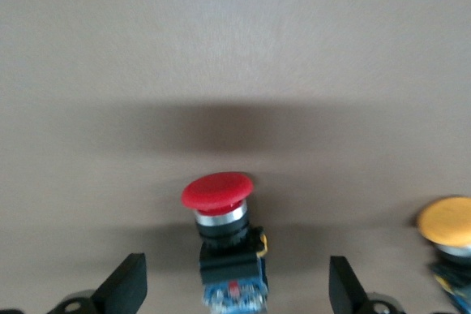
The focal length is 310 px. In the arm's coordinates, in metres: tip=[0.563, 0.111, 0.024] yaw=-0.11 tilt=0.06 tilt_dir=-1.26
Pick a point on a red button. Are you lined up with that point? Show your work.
Red button: pixel (216, 225)
Spot straight below the gripper: (241, 258)
Error right in the picture ≈ -0.012 m
Error up in the picture ≈ 0.019 m
Picture right, in the arm's axes = (cos(yaw), sin(yaw)) = (cos(-0.11), sin(-0.11)) = (0.994, -0.110)
Picture up, in the arm's axes = (-sin(yaw), cos(yaw)) = (0.110, 0.994)
Move = error right × picture right + error up × picture up = -0.012 × (0.994, -0.110) + 0.019 × (0.110, 0.994) = (-0.010, 0.020) m
Target = tip + move = (0.563, 0.111) + (-0.010, 0.020) = (0.553, 0.131) m
Distance to move = √((-0.010)² + 0.020²) = 0.022 m
Lined up (within 0.02 m)? 0.022 ≥ 0.02, so no
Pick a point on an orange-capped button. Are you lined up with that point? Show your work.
Orange-capped button: pixel (461, 234)
Spot straight below the gripper: (241, 258)
Error right in the picture ≈ 0.121 m
Error up in the picture ≈ 0.010 m
Picture right, in the arm's axes = (cos(yaw), sin(yaw)) = (cos(-0.11), sin(-0.11)) = (0.994, -0.110)
Picture up, in the arm's axes = (-sin(yaw), cos(yaw)) = (0.110, 0.994)
Move = error right × picture right + error up × picture up = 0.121 × (0.994, -0.110) + 0.010 × (0.110, 0.994) = (0.121, -0.003) m
Target = tip + move = (0.563, 0.111) + (0.121, -0.003) = (0.684, 0.108) m
Distance to move = √(0.121² + (-0.003)²) = 0.121 m
Lined up (within 0.02 m)? 0.121 ≥ 0.02, so no
